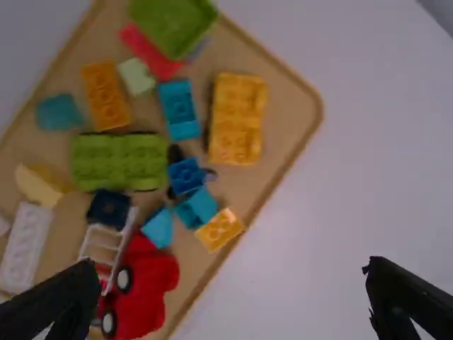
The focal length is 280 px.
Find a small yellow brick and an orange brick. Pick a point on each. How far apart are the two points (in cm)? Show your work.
Small yellow brick: at (220, 228), depth ~ 30.2 cm
Orange brick: at (107, 96), depth ~ 27.6 cm
Difference in the image plane ~ 17.7 cm
Depth difference = 30.2 - 27.6 = 2.6 cm
Straight-line distance = sqrt(difference in the image plane**2 + depth difference**2) = sqrt(17.7**2 + 2.6**2) = 17.9 cm
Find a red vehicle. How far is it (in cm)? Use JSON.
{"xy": [145, 286], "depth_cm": 27.3}
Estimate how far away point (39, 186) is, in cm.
26.6
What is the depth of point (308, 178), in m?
0.34
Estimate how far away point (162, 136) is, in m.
0.30
